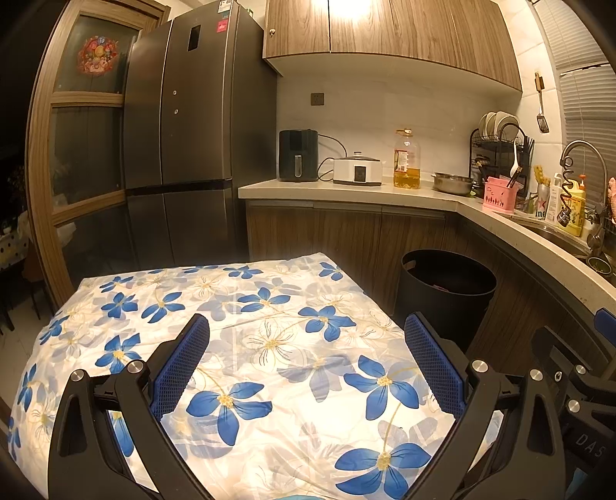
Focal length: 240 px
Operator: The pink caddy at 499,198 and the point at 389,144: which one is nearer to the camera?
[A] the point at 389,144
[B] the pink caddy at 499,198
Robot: [B] the pink caddy at 499,198
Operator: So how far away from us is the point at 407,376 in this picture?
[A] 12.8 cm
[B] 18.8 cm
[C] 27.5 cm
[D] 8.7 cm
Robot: [C] 27.5 cm
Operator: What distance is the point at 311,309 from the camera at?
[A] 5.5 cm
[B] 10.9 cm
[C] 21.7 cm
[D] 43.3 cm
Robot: [D] 43.3 cm
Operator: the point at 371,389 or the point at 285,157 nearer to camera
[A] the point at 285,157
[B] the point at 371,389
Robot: [B] the point at 371,389
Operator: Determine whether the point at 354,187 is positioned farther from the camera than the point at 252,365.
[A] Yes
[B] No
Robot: [A] Yes
